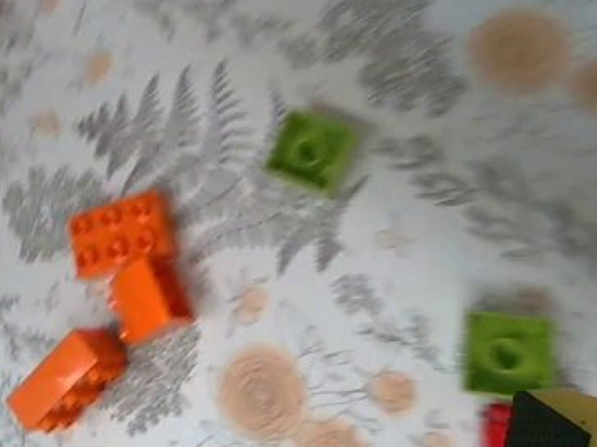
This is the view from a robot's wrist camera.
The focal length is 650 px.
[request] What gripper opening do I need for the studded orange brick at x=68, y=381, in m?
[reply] 0.03 meters.
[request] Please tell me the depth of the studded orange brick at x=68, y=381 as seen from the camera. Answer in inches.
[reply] 11 inches.
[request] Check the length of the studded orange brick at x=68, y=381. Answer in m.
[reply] 0.06 meters.
